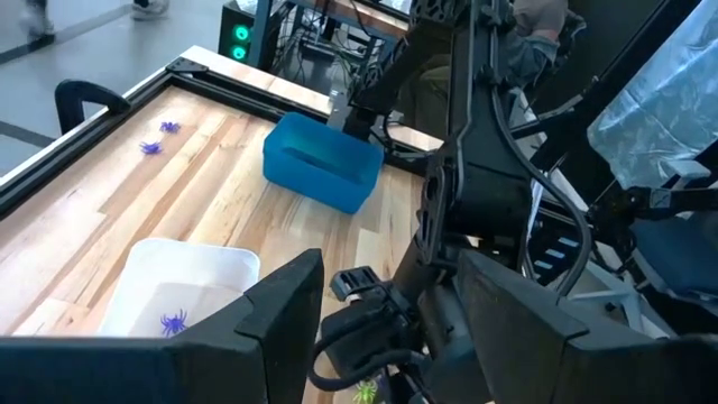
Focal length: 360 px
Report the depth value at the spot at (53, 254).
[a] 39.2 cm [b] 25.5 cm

[a] 39.2 cm

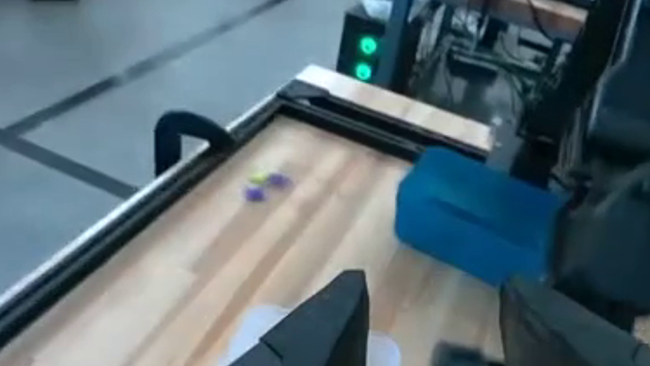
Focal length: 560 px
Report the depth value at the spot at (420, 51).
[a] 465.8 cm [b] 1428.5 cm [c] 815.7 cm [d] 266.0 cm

[d] 266.0 cm

